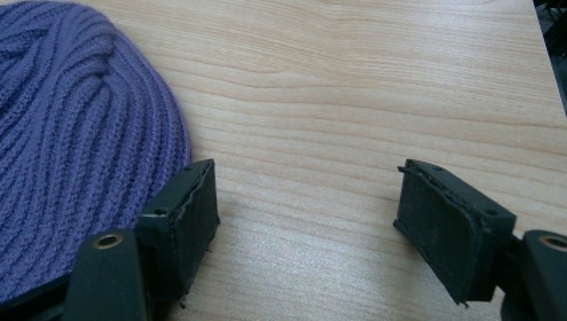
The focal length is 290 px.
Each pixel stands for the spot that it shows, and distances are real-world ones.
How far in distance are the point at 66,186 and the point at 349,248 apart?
0.10 meters

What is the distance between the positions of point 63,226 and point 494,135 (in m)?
0.16

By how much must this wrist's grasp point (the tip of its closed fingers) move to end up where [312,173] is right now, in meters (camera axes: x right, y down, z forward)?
(0.003, -0.001, 0.003)

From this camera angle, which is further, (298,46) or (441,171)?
(298,46)

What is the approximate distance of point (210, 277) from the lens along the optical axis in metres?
0.10

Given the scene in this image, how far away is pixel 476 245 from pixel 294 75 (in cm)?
10.6

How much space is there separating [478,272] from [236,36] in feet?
0.48

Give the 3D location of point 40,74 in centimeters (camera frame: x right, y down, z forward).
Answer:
(-9.9, -3.5, 11.8)

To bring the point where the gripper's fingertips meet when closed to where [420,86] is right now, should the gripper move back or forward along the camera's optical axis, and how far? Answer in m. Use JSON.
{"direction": "forward", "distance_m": 0.025}

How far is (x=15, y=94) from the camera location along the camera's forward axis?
0.11m

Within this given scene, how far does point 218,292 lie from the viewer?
0.09 m

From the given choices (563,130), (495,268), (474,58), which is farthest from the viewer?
(474,58)

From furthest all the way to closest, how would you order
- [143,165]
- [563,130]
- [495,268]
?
[563,130]
[143,165]
[495,268]

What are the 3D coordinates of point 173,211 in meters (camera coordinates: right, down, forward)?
(-0.024, 0.011, 0.063)

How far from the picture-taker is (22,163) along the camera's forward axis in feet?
0.32

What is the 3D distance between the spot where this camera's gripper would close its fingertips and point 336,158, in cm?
1.6

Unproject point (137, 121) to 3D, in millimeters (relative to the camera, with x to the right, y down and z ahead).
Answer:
(-57, -15, 113)

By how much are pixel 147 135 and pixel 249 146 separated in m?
0.04

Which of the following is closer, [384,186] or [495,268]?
[495,268]

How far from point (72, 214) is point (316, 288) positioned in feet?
0.26

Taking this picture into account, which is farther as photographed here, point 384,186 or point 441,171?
point 384,186

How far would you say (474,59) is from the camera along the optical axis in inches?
5.73

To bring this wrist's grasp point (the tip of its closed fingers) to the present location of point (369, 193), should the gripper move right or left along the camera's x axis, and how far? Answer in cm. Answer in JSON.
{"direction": "right", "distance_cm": 2.4}

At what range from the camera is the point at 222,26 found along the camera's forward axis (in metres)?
0.16

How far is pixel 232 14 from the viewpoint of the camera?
167 millimetres

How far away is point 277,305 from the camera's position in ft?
0.30

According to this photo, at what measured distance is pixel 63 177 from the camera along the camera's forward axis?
4.07 inches
